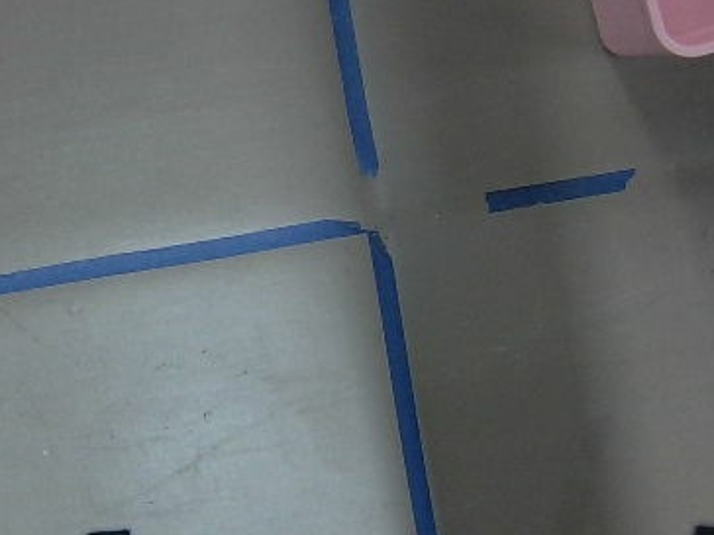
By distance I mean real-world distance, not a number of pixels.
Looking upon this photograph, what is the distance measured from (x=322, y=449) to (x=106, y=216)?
0.528 ft

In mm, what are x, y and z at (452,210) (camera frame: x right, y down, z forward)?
(47, -28, 454)

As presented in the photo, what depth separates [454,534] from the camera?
0.476 m

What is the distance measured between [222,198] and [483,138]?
13.3 centimetres

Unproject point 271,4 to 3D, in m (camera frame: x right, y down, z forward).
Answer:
(-0.042, -0.129, 0.440)

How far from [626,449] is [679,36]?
0.683 feet

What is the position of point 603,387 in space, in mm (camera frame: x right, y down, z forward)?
(124, 60, 466)

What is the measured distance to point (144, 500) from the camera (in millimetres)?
474

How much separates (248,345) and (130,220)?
0.087 meters

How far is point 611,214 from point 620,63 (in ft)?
0.245

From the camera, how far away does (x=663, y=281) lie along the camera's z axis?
1.503ft

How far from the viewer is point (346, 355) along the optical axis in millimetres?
464

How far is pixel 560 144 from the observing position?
1.473 ft

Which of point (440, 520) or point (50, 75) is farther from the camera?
point (440, 520)

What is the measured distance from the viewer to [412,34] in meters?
0.442

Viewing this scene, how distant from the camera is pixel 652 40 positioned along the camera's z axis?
356 mm

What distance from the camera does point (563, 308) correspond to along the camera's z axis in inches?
18.12

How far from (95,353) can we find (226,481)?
94 mm

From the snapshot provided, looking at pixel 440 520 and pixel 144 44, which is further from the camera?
pixel 440 520

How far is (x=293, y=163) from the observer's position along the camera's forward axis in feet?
1.479
